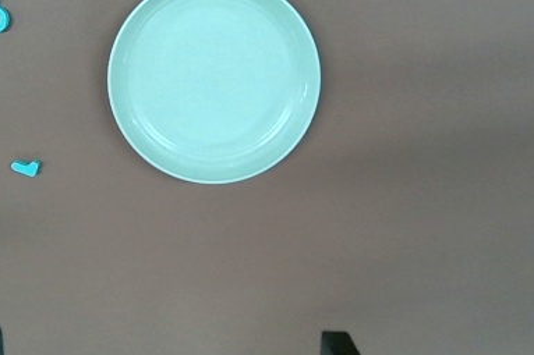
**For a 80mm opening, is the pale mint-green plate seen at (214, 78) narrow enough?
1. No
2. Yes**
1

